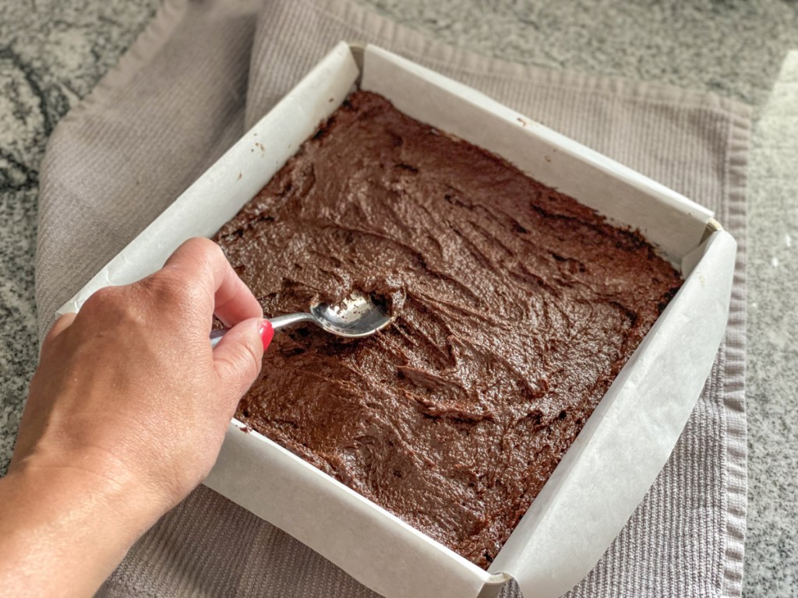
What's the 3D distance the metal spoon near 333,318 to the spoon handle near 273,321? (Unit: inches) 1.4 inches.
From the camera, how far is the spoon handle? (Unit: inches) 21.0 inches.
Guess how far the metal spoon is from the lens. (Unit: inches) 21.9 inches.
